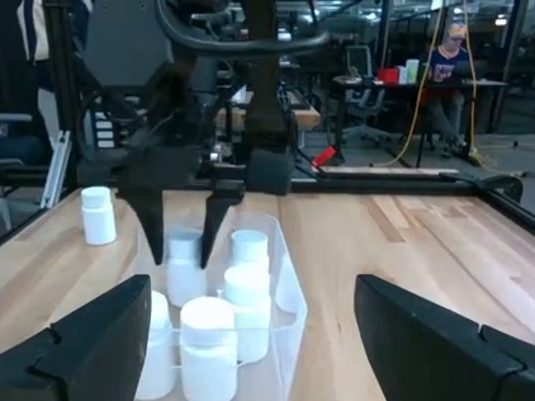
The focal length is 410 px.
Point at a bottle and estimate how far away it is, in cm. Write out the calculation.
Location: (96, 204)
Endpoints: (82, 217), (113, 214)
Size in the image = √((113 − 82)² + (217 − 214)²) = 31 px
Real size ≈ 3.9 cm
Depth = focal length × real size / size in the image = 410 × 3.9 / 31 = 51.6 cm
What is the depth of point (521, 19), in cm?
326.4
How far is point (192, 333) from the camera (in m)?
0.252
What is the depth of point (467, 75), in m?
3.168
